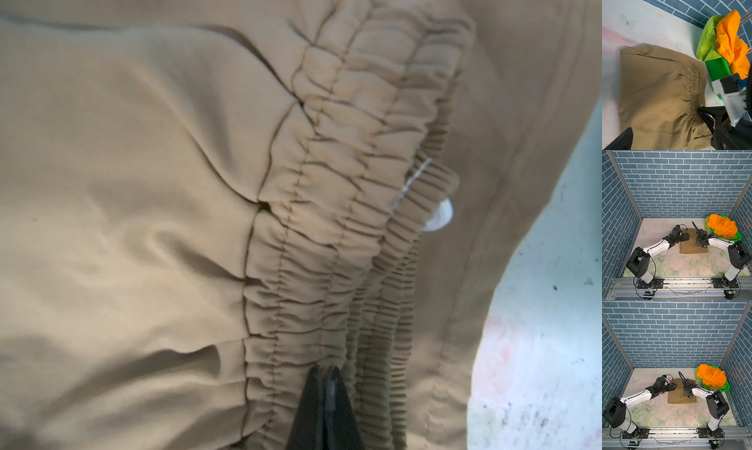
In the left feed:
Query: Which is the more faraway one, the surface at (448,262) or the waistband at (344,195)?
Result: the surface at (448,262)
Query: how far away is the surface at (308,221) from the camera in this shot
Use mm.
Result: approx. 101 millimeters
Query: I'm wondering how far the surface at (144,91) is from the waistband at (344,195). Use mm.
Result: approx. 86 millimeters
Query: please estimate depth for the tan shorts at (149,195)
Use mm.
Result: approx. 108 millimeters
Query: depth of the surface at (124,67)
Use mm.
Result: approx. 104 millimeters
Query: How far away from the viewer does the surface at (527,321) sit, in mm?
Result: approx. 129 millimeters
